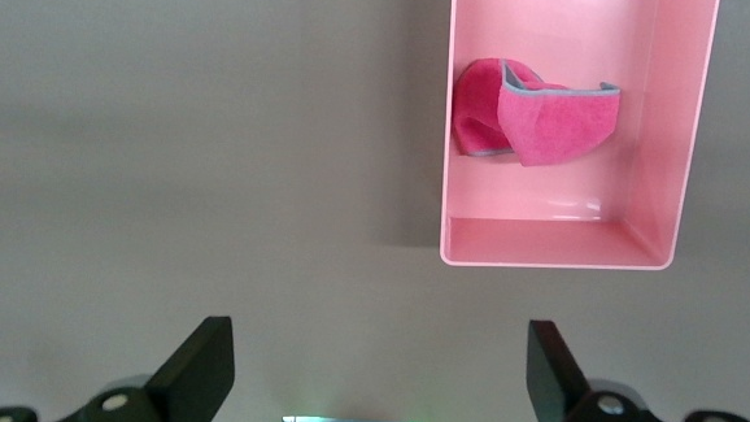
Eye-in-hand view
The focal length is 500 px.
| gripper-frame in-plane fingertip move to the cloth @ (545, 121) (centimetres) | 13.8 right, 4.8 up |
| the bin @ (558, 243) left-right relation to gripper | right |
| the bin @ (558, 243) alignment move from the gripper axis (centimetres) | 16.9 right, 8.9 down |
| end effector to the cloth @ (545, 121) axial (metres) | 0.334 |
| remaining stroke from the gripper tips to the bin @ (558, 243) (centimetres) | 37.9 |
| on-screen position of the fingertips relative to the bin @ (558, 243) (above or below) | below |
